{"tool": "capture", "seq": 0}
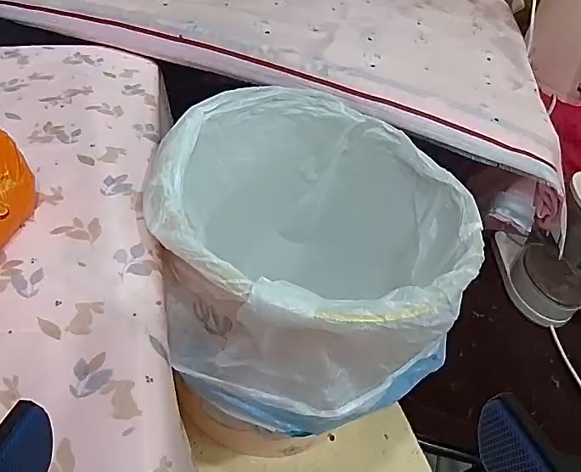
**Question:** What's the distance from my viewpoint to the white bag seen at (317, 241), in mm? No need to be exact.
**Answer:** 549 millimeters

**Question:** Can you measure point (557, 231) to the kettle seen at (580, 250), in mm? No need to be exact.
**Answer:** 219 millimeters

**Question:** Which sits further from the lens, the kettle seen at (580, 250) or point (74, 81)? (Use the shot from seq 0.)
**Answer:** the kettle seen at (580, 250)

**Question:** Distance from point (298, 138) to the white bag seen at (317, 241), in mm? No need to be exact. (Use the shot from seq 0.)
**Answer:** 118 millimeters

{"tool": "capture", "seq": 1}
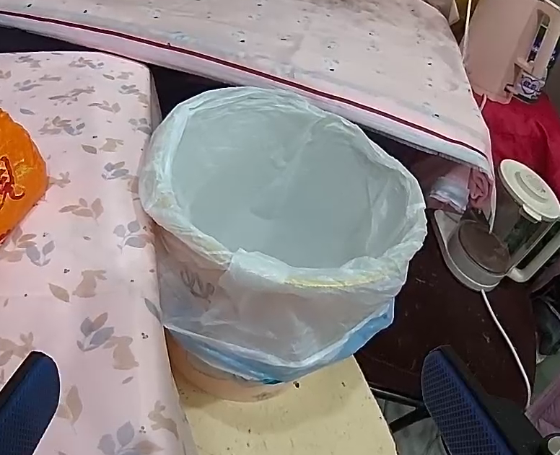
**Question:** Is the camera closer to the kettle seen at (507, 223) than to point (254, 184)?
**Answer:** no

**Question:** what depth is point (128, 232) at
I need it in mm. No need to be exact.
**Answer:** 308 millimeters

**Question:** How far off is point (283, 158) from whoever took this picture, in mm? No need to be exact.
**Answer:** 505 millimeters

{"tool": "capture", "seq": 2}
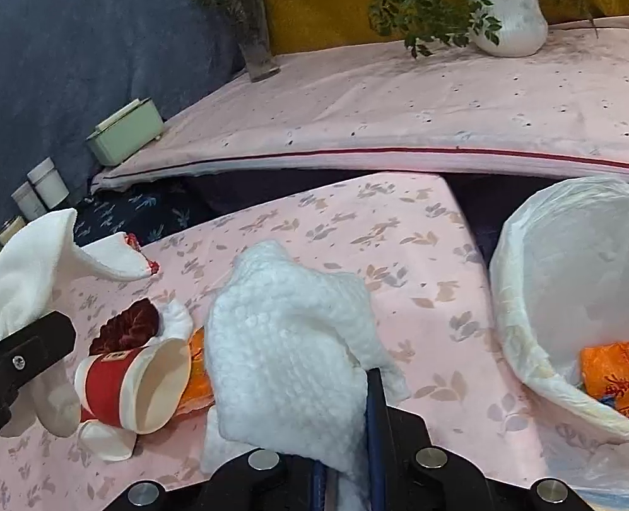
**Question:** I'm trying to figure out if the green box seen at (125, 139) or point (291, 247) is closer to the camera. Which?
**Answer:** point (291, 247)

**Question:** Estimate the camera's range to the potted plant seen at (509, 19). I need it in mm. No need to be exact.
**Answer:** 553 millimeters

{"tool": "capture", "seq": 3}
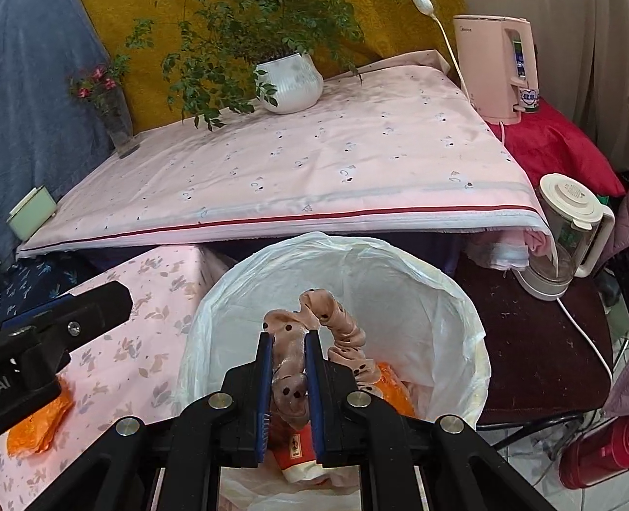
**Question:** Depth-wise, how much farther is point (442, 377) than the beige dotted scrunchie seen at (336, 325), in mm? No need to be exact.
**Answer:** 102 millimeters

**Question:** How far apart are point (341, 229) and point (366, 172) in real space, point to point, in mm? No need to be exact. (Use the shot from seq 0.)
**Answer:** 70 millimeters

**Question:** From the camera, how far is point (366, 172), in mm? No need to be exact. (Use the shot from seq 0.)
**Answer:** 489 millimeters

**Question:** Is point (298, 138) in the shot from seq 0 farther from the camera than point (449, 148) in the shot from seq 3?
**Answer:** yes

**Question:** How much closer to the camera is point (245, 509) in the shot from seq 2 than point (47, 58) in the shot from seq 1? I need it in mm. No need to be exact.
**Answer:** 424 millimeters

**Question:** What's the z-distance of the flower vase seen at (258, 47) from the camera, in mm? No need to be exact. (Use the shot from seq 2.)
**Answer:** 1075 millimeters

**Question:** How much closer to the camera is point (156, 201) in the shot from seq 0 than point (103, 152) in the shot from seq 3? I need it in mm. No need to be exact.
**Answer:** 704 millimeters

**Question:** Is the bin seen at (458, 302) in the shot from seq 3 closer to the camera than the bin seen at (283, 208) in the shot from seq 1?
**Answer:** yes

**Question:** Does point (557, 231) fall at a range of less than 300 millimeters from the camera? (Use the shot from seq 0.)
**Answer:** no

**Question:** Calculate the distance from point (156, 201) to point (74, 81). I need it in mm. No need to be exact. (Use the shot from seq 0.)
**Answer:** 219 millimeters

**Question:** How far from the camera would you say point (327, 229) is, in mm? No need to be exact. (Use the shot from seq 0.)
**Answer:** 537 millimeters

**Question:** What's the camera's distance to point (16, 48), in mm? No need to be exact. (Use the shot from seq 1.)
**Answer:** 542 millimeters

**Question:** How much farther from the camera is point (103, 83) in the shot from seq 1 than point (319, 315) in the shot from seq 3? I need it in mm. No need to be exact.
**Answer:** 334 millimeters

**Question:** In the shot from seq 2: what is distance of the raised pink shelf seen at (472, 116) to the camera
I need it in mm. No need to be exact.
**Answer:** 432 millimeters

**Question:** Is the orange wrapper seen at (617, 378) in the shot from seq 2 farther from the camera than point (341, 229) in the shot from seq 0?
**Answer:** no

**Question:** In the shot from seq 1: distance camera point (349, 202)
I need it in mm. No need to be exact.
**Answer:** 491 millimeters

